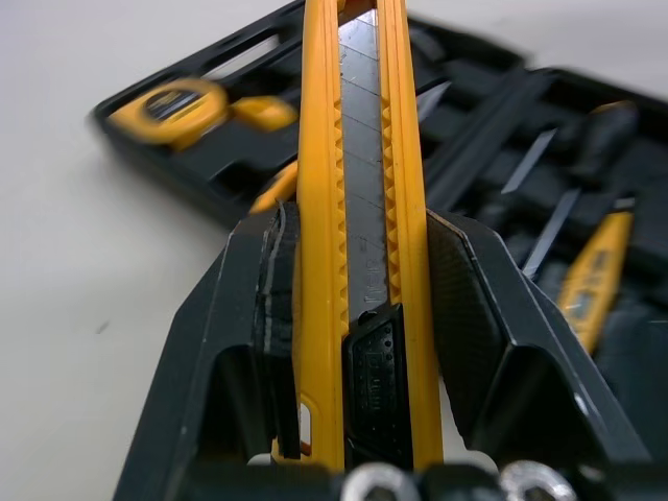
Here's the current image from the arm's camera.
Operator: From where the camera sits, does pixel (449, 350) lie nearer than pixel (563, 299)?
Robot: Yep
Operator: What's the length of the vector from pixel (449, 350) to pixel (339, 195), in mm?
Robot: About 41 mm
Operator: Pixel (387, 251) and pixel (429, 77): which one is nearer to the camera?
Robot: Pixel (387, 251)
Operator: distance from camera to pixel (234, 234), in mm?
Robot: About 77 mm
